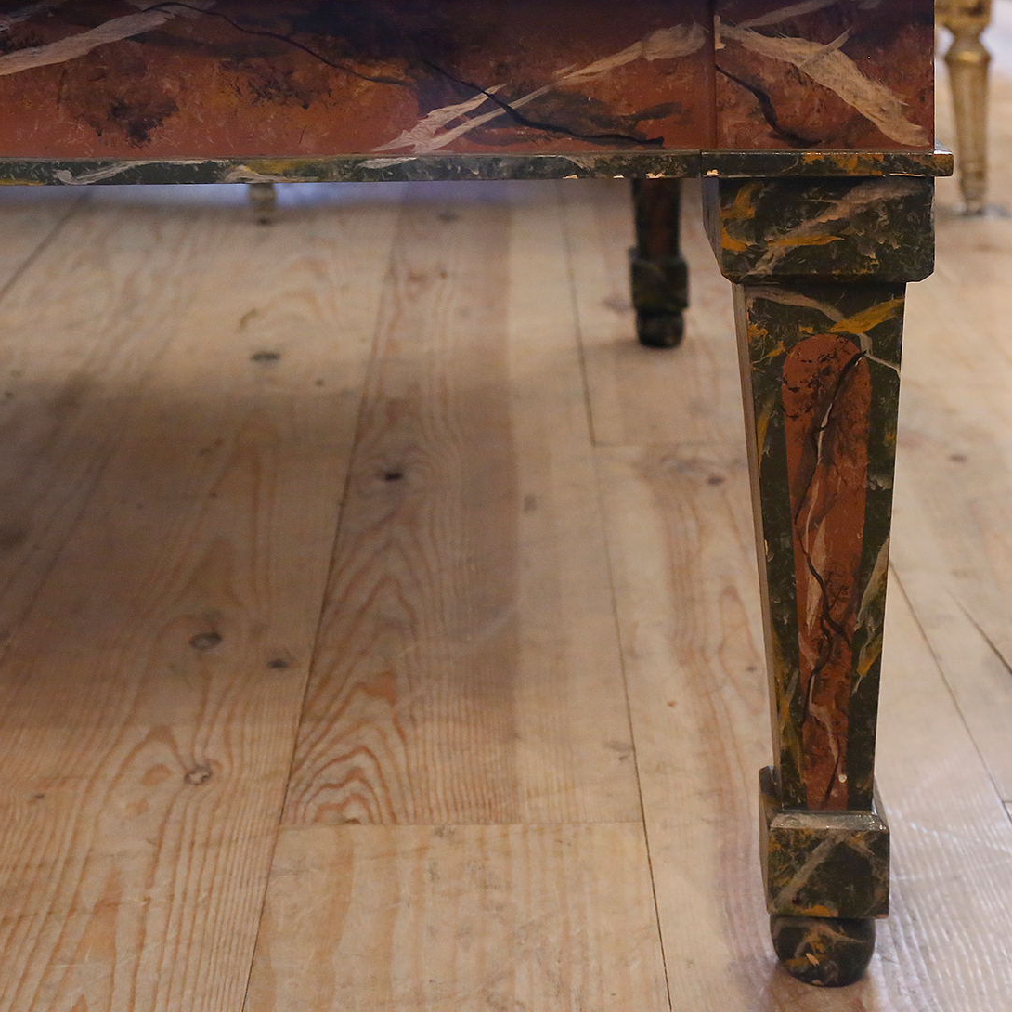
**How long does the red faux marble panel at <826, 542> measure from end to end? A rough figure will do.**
8 inches.

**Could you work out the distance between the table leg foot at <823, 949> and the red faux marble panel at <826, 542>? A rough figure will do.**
8 inches.

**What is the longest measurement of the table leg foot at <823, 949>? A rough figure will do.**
2 inches.

